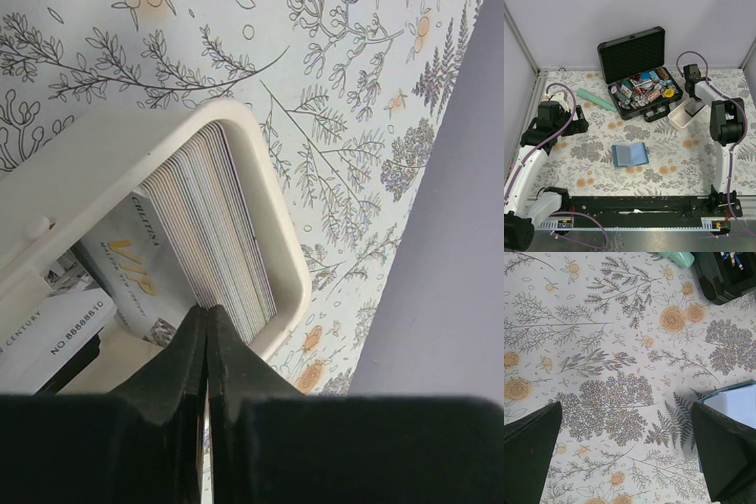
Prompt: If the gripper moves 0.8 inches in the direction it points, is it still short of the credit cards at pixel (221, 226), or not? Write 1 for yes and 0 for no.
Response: 0

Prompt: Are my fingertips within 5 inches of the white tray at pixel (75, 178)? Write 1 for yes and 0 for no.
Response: 1

